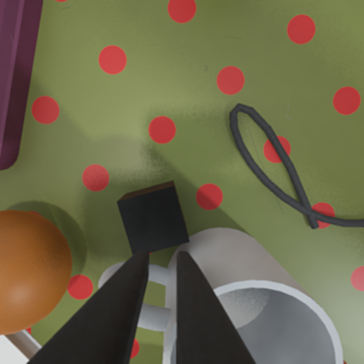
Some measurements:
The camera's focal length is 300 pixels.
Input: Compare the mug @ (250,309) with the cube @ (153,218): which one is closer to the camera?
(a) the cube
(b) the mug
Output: (a)
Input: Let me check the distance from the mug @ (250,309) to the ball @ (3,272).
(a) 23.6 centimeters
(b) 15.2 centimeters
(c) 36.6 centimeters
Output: (b)
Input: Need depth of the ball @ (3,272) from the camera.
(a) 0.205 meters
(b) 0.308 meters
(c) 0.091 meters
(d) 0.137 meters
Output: (d)
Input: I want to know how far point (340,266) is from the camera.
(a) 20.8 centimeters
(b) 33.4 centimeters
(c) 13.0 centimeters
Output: (a)
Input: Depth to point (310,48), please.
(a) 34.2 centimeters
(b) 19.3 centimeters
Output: (b)
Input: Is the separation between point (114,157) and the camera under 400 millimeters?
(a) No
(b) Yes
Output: (b)
